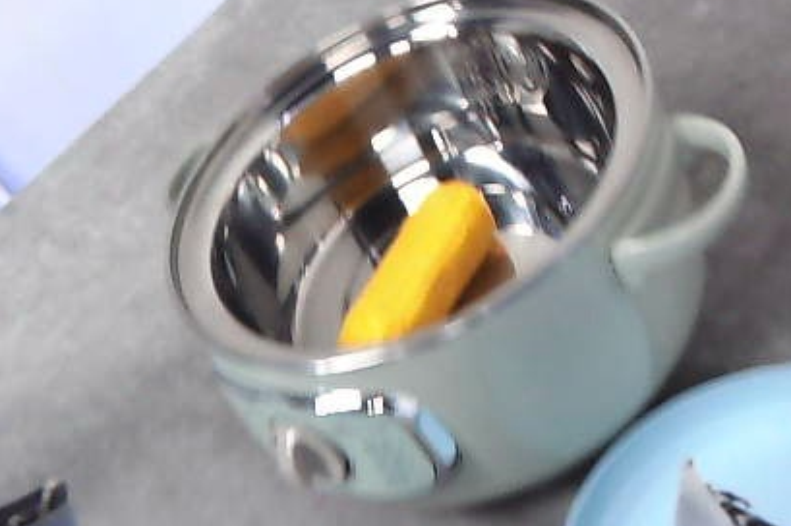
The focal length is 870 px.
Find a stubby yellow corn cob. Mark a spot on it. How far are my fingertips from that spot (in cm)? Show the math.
Where the fingertips would meet: pixel (382, 505), depth ≈ 13.4 cm
Stubby yellow corn cob: pixel (438, 248), depth ≈ 42.0 cm
Forward = object depth − fingertip depth = 42.0 − 13.4 = 28.6 cm
Right of the fingertips ≈ 2.7 cm
Down from the fingertips ≈ -6.9 cm
Straight-line distance = √(forward² + right² + down²) = √(28.6² + 2.7² + (-6.9)²) = 29.5 cm
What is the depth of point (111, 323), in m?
0.64
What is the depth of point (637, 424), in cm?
40.8
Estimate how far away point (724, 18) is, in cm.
56.1
